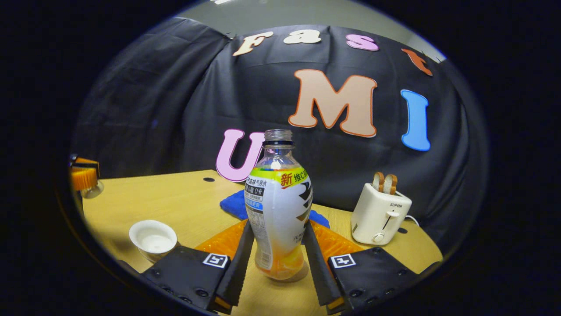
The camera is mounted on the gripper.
1. Which object, point (339, 106) or the white toaster at (380, 213), has more distance to the camera? Return JSON.
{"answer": "point (339, 106)"}
2. Which object, point (180, 154) or point (314, 136), has more distance to the camera? Return JSON.
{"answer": "point (180, 154)"}
3. Which object, point (210, 193) or point (384, 225), has more distance to the camera? Return JSON.
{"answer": "point (210, 193)"}
4. Which object, point (288, 93) or point (355, 154), has more distance to the camera? Return JSON.
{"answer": "point (288, 93)"}
